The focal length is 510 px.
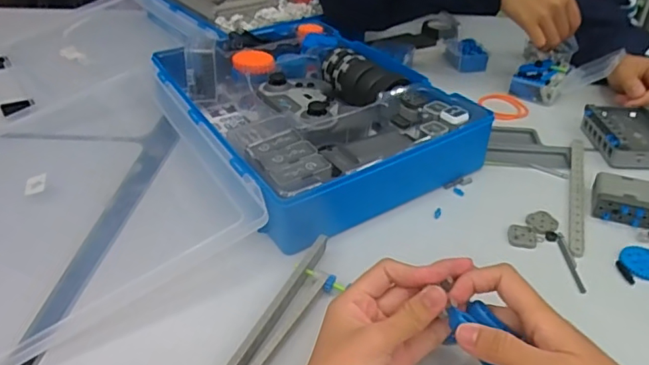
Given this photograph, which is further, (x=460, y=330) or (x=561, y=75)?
(x=561, y=75)

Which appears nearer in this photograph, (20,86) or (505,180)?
(505,180)

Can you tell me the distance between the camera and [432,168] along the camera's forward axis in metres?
0.523

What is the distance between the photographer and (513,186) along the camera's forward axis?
542 millimetres

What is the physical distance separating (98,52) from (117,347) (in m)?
0.605

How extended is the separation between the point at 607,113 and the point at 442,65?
0.264 meters

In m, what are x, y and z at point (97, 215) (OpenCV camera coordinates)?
(-0.224, 0.032, 0.503)

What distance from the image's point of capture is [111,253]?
46.4 cm

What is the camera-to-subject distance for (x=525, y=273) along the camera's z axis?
0.457 metres

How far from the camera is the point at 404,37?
2.913 feet

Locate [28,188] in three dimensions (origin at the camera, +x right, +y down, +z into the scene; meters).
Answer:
(-0.295, 0.006, 0.510)

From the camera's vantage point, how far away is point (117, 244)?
1.556 ft

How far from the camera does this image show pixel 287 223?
44.4 cm

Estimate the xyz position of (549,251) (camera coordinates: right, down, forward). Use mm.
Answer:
(206, 64, 469)

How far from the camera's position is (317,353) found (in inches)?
12.70

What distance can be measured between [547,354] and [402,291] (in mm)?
102

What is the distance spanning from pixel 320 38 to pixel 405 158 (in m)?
0.298

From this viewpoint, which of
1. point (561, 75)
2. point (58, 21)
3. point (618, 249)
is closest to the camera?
point (618, 249)

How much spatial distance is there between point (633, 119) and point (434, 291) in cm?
43.9

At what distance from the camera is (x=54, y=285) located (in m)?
0.434

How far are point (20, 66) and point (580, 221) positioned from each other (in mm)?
815

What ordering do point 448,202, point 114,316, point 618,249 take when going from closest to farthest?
point 114,316, point 618,249, point 448,202

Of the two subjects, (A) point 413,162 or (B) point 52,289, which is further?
(A) point 413,162
